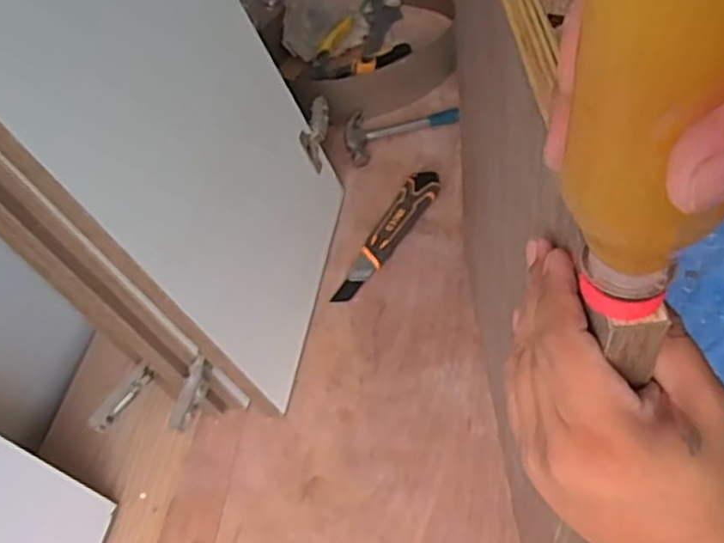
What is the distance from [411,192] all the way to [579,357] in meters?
0.663

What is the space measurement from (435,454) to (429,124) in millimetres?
517

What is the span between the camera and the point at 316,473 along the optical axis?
69.2cm

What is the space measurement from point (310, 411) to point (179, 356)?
159mm

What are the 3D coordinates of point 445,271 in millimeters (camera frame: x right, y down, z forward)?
(105, 1, 847)

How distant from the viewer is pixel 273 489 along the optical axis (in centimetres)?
68.4

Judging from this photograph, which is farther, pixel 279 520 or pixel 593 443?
pixel 279 520

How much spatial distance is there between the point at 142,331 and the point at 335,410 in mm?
223

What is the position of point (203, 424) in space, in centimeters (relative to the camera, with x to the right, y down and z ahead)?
(-17.1, 16.5, 74.6)

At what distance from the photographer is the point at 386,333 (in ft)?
2.623

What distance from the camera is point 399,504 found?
26.10 inches

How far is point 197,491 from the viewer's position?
71.1 cm

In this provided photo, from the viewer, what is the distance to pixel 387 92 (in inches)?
40.00

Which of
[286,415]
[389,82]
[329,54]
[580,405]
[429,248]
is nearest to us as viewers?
[580,405]

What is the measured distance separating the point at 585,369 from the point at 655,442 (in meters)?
0.037

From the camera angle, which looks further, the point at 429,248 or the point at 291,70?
the point at 291,70

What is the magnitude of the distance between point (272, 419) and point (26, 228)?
1.046 feet

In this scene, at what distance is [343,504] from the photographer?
668 millimetres

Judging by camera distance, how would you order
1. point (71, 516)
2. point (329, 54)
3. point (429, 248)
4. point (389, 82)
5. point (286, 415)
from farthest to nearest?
1. point (329, 54)
2. point (389, 82)
3. point (429, 248)
4. point (286, 415)
5. point (71, 516)

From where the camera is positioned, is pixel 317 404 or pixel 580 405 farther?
pixel 317 404

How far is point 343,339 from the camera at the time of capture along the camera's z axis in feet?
2.604

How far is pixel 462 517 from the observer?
65.3 centimetres

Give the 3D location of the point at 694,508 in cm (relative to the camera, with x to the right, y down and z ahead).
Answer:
(12.5, 8.9, 24.6)
